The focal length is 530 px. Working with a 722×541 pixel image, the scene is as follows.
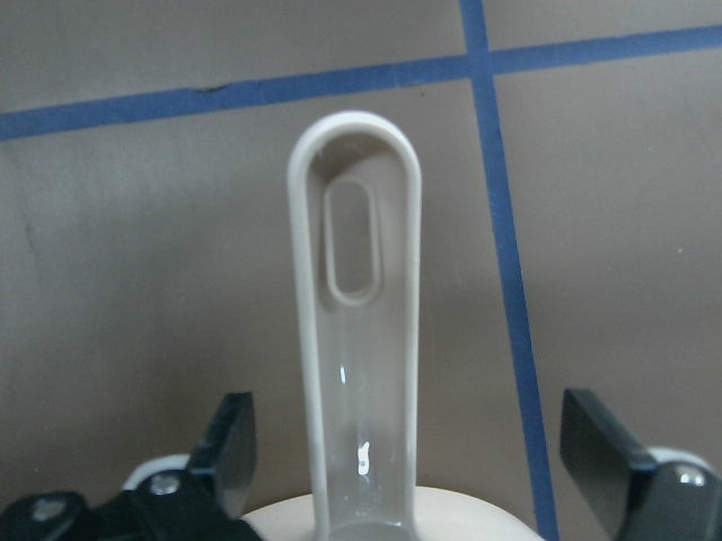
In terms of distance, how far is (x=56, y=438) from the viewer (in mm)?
209

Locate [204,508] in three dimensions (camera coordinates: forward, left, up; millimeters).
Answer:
(88, 27, -40)

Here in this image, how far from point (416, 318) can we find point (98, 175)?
13.9 centimetres

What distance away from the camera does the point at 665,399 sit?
0.244m

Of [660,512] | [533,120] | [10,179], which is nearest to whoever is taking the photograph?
[660,512]

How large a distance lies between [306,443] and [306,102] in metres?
0.141

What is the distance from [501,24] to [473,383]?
0.154 m

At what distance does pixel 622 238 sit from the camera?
23.5 cm

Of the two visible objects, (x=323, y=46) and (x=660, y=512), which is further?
(x=323, y=46)

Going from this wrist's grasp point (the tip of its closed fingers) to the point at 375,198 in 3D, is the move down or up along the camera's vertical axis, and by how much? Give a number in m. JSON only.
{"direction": "up", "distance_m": 0.068}

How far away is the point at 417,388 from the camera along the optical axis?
0.746ft

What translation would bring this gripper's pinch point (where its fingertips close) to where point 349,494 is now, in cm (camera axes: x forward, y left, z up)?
(5.6, 2.0, -5.3)

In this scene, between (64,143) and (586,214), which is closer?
(64,143)

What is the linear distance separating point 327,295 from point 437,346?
5.2cm

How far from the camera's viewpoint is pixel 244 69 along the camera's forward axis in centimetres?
20.8

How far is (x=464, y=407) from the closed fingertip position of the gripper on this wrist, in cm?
8.1

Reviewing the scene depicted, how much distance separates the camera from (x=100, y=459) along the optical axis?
212 millimetres

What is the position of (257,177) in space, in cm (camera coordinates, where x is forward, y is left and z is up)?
(21.2, 4.5, 3.7)

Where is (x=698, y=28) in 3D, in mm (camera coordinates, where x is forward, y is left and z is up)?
(233, -146, 107)

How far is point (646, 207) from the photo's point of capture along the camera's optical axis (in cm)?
23.6

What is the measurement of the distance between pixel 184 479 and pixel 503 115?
0.613 feet

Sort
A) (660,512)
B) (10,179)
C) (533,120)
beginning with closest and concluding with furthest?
(660,512) < (10,179) < (533,120)

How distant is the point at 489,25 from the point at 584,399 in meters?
0.160

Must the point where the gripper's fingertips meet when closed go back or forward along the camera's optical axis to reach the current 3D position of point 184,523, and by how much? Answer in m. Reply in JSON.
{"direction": "back", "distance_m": 0.076}

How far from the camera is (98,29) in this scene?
20.0 centimetres

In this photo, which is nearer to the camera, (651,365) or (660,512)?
(660,512)

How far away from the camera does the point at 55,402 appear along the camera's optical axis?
208 mm
